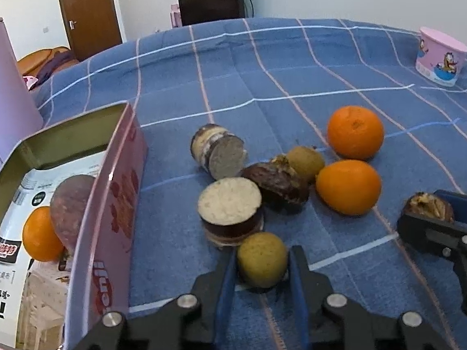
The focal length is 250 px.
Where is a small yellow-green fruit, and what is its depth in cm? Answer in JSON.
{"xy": [263, 259], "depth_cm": 11.0}
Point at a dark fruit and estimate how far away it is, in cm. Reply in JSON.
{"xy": [279, 187], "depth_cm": 13.2}
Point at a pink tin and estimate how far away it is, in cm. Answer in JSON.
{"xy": [115, 205], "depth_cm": 13.0}
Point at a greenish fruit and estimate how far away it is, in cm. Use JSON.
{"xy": [306, 162], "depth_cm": 15.8}
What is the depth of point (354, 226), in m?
0.146
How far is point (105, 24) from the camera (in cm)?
276.0
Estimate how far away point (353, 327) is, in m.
0.064
